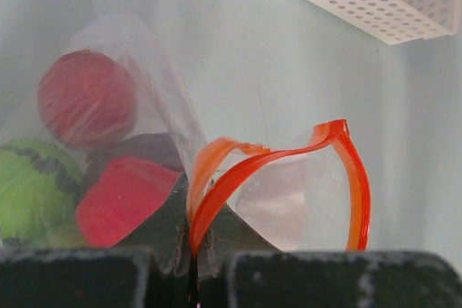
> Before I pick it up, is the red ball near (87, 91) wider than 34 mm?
yes
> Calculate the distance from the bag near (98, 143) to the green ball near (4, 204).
around 93 mm
